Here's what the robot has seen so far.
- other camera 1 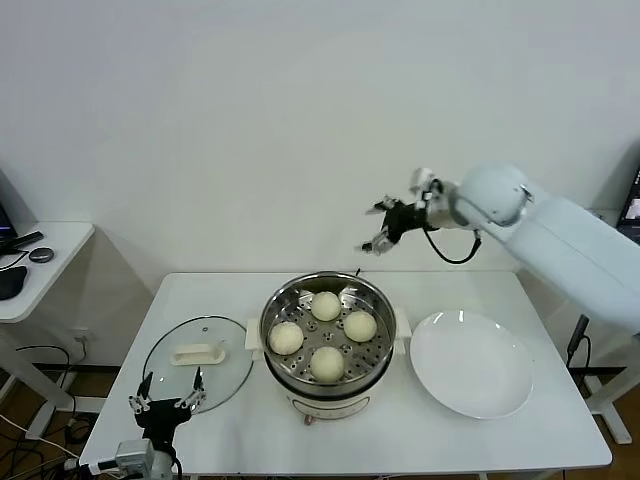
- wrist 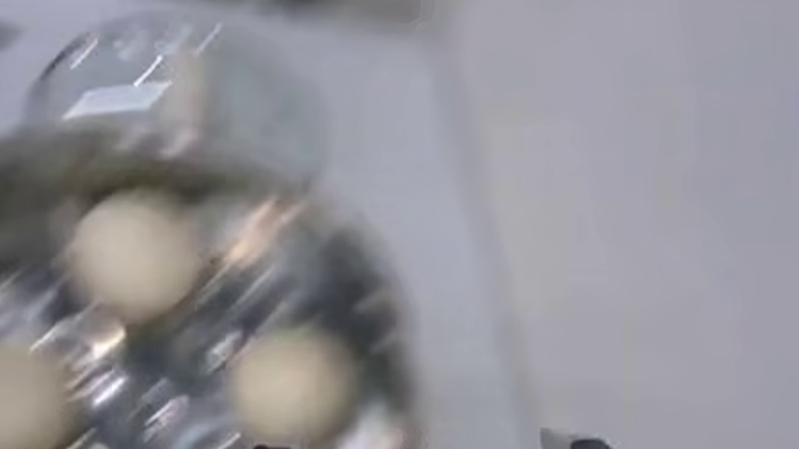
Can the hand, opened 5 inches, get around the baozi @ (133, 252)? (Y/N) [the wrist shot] Y
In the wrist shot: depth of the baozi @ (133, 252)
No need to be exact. Roughly 14 inches.
